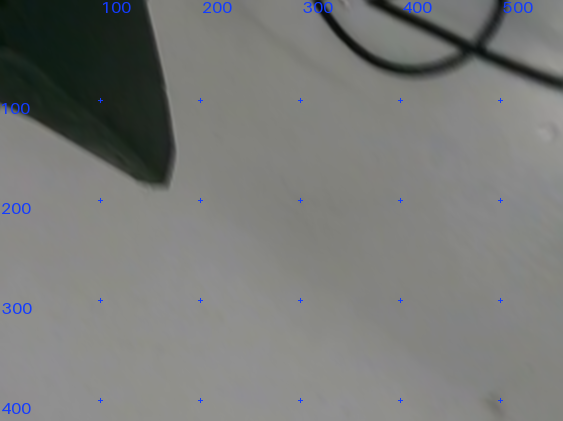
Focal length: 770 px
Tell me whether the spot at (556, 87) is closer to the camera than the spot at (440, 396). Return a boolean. true
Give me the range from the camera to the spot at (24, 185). about 338 millimeters
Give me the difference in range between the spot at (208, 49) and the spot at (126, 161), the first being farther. about 176 millimeters
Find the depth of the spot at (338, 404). about 330 millimeters
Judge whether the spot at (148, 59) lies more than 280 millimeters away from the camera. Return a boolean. false
